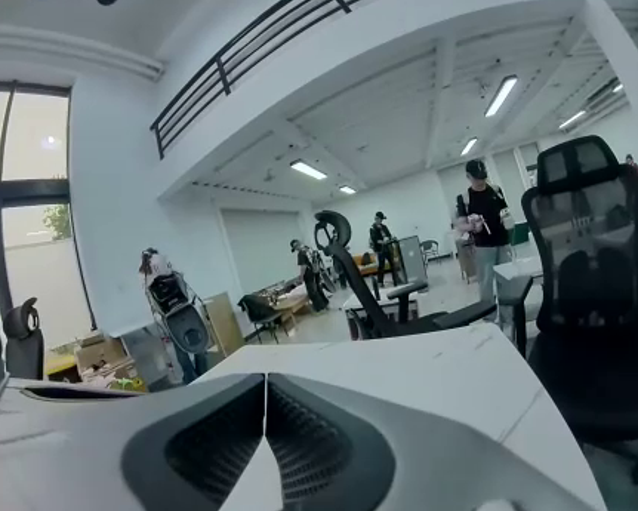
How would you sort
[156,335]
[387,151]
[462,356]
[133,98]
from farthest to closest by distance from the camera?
[387,151], [133,98], [156,335], [462,356]

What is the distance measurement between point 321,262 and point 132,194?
333.2 cm

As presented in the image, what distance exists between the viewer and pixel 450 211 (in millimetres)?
5000

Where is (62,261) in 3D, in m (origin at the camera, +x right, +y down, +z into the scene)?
(-3.013, 0.037, 1.586)

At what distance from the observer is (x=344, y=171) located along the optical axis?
471.0 centimetres

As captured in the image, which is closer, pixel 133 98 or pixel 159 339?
pixel 159 339

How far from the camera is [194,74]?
214.7cm

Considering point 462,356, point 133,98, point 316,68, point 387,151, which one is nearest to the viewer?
point 462,356

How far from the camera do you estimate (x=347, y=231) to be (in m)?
0.865

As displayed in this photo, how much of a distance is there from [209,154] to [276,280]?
3.176 metres

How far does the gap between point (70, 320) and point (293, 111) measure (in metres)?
3.613

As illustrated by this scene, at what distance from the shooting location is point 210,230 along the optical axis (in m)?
3.407

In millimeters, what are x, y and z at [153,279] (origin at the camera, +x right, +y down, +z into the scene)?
(-1408, 199, 1568)

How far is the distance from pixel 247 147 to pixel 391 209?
3681mm

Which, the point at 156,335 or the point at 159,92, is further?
the point at 159,92

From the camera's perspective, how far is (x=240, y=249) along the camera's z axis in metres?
4.055

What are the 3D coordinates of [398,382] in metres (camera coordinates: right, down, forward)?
(0.150, 0.221, 0.367)

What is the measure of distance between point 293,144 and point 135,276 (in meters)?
2.817

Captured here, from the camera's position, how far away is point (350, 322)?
72.51 inches

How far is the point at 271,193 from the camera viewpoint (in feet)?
16.558

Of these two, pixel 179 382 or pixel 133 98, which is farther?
pixel 133 98

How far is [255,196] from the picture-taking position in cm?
457.8

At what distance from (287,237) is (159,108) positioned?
3.888m
